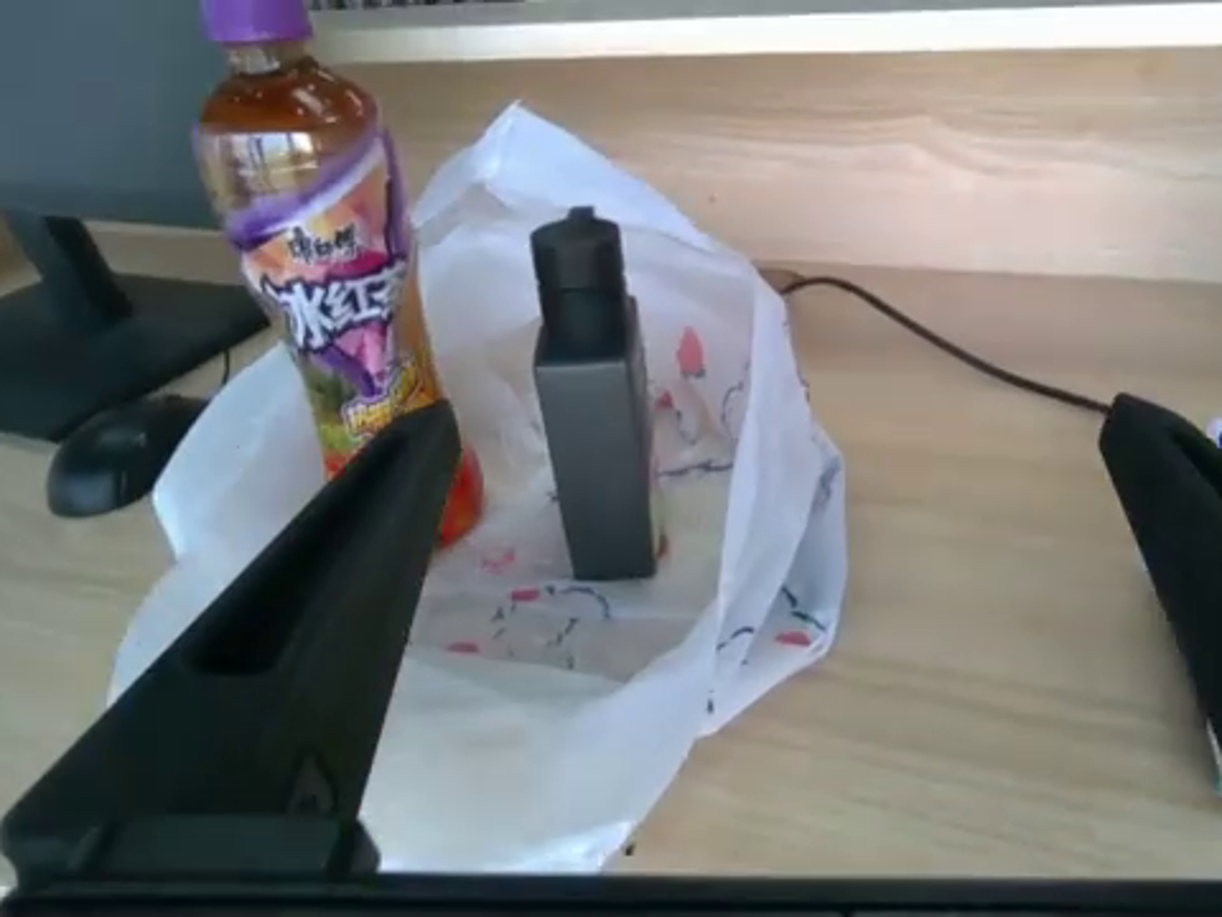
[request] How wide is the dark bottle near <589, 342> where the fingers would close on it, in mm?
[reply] approximately 33 millimeters
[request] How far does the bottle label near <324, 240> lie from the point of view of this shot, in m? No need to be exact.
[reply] approximately 0.26 meters
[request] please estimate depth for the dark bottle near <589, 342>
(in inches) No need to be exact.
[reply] approximately 10 inches
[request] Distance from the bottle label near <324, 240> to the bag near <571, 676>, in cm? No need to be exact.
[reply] approximately 16 centimeters
